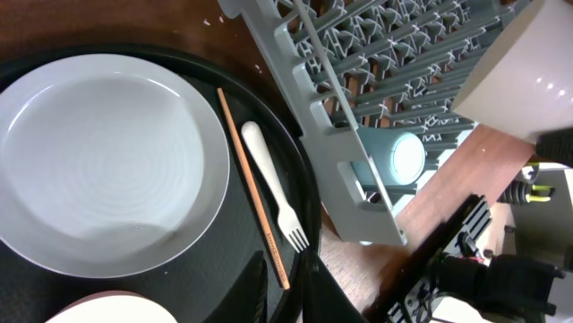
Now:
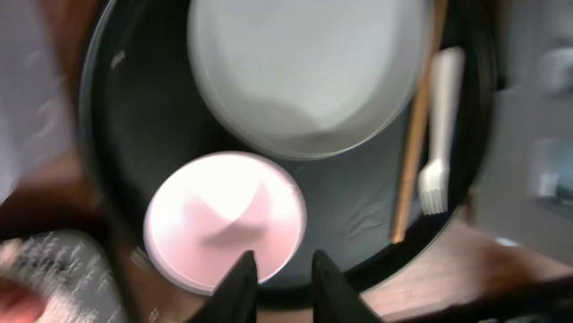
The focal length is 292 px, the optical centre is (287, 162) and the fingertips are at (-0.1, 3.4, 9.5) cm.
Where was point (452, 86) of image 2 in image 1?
[262, 148]
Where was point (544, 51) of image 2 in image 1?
[308, 105]
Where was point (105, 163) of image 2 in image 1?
out of view
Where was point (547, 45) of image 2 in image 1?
[306, 101]
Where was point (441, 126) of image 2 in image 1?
[271, 180]
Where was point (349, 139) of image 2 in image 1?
[199, 226]
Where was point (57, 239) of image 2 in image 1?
out of view
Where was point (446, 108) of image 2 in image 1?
[267, 165]
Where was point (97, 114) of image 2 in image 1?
out of view
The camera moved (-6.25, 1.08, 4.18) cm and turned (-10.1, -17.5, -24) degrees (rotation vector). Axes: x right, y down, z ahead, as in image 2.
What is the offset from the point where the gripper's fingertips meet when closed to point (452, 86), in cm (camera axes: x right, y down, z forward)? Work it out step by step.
Match in image 1: (262, 148)
Lens distortion: small
Without the rotation = (262, 148) rotated by (10.1, 17.5, 24) degrees = (370, 105)
Parallax in x = 370 − 452 = -82 px
Pixels from centre = 370 − 287 = 83 px
Depth = (focal length × move right − pixels from centre × move ahead) ÷ parallax = (292 × (-6.25) − 83 × 4.18) ÷ (-82) = (-1825 − 346.94) ÷ (-82) = -2171.94 ÷ (-82) = 26.5 cm
Right of the camera ≈ 15.2 cm
Down from the camera ≈ -6.9 cm
Offset = (right, down, depth) − fingertips = (15.2, -6.9, 26.5) − (-0.1, 3.4, 9.5) = (15.3, -10.3, 17.0) cm
Between the fingers? no
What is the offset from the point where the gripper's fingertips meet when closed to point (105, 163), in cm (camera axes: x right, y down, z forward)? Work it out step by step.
Match in image 1: out of view, so can't triangulate
Depth by eye ≈ 23.5 cm
Right of the camera ≈ -14.8 cm
Down from the camera ≈ 0.1 cm
Offset = (right, down, depth) − fingertips = (-14.8, 0.1, 23.5) − (-0.1, 3.4, 9.5) = (-14.7, -3.3, 14.0) cm
Between the fingers? no
